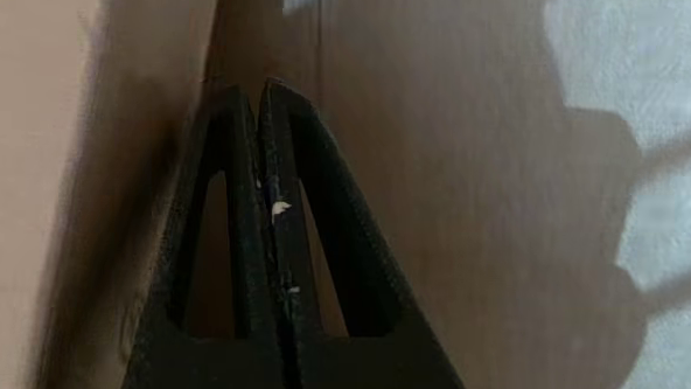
<question>how far apart the surface at (435, 40) and the surface at (593, 328)</question>
<answer>7 cm</answer>
<question>Could you check if the surface at (336, 14) is closer to the camera than 30 cm?</question>
<answer>yep</answer>
<question>What's the z-distance of the surface at (573, 148) from the camera?</question>
<answer>18 cm</answer>
<question>How far apart are the surface at (573, 148) and the surface at (655, 310) in real space, point to point?</question>
<answer>4 cm</answer>
<question>Range to the surface at (615, 307)?</question>
<answer>18 cm</answer>
<question>What is the depth value of the surface at (435, 40)?</question>
<answer>19 cm</answer>
